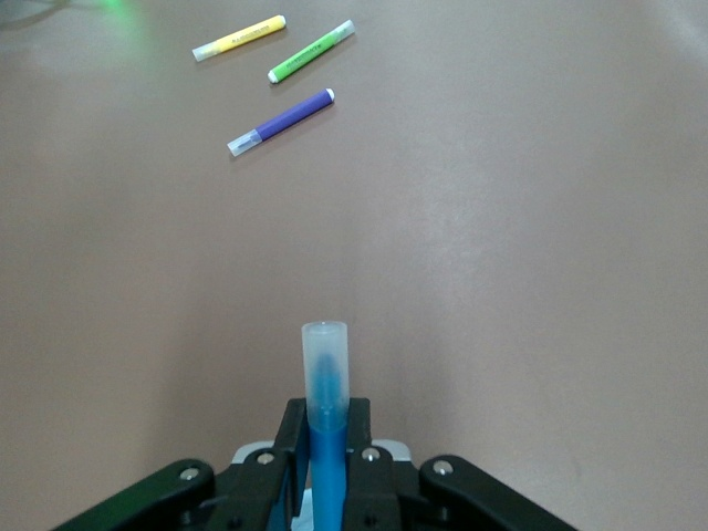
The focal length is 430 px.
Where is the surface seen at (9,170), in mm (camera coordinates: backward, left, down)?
(-522, 427, -119)

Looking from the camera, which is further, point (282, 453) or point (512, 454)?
point (512, 454)

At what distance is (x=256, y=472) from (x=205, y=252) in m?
0.32

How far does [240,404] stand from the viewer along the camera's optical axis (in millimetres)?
322

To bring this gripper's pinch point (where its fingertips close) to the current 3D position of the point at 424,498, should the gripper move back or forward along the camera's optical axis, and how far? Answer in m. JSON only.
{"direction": "back", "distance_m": 0.057}

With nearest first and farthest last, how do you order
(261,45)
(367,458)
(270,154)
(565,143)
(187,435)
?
1. (367,458)
2. (187,435)
3. (565,143)
4. (270,154)
5. (261,45)

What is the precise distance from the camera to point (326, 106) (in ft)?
1.58

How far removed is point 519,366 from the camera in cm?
30.3

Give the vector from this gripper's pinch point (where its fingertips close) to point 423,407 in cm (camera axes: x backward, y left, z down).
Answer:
(-13.5, -5.7, 3.9)

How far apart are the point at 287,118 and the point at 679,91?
39.2 cm

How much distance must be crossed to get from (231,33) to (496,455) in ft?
2.02

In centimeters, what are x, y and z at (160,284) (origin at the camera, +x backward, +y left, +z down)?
(-39.3, 18.0, 1.6)

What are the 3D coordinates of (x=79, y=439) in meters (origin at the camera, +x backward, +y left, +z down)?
(-0.329, 0.215, 0.134)

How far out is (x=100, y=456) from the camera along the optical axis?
12.58 inches

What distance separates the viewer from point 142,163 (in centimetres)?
48.7

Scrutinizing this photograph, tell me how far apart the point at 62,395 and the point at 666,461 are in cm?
44.3

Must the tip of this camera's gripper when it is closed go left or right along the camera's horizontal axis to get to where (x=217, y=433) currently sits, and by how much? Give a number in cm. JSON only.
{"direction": "left", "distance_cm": 9.2}

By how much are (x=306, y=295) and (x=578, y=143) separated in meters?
0.29

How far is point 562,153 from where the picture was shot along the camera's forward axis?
39.4 cm

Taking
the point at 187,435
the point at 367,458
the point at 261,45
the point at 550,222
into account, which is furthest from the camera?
the point at 261,45

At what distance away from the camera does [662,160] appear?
0.37 metres

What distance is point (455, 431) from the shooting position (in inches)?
11.32

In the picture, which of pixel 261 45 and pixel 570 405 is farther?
pixel 261 45

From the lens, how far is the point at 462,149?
41.6 cm

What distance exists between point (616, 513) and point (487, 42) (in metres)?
0.48

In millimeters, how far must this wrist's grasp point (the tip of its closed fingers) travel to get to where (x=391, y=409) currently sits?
148

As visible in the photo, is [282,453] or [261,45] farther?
[261,45]
